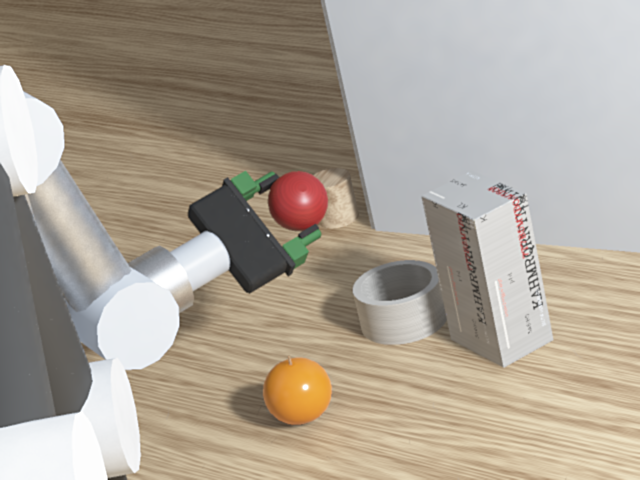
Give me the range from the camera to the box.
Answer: approximately 2.24 meters
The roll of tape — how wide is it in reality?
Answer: approximately 0.09 meters
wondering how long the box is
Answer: approximately 0.20 meters
